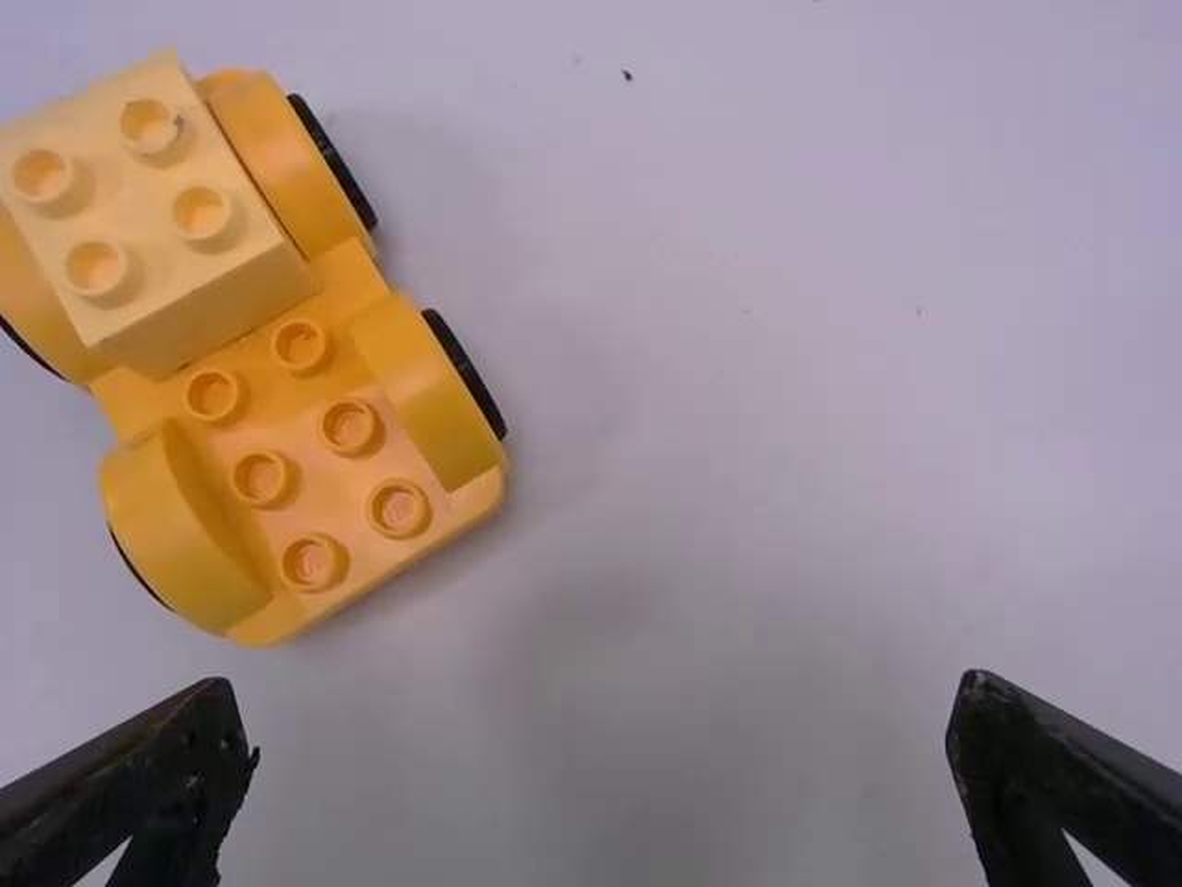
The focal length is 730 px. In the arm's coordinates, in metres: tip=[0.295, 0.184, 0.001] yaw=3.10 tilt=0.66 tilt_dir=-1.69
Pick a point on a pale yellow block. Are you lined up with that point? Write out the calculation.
Pale yellow block: at (159, 215)
Spot straight below the gripper: (586, 684)
Error right in the picture ~ -0.064 m
Error up in the picture ~ 0.070 m
Picture right, in the arm's axes = (cos(yaw), sin(yaw)) = (cos(3.10), sin(3.10)) = (-0.999, 0.042)
Picture up, in the arm's axes = (-sin(yaw), cos(yaw)) = (-0.042, -0.999)
Move = error right * picture right + error up * picture up = -0.064 * (-0.999, 0.042) + 0.070 * (-0.042, -0.999) = (0.061, -0.073) m
Goal = tip + move = (0.295, 0.184) + (0.061, -0.073) = (0.356, 0.111) m
Length of the move = sqrt(0.061**2 + (-0.073)**2) = 0.095 m
Lined up (within 0.02 m)? 0.095 >= 0.02, so no
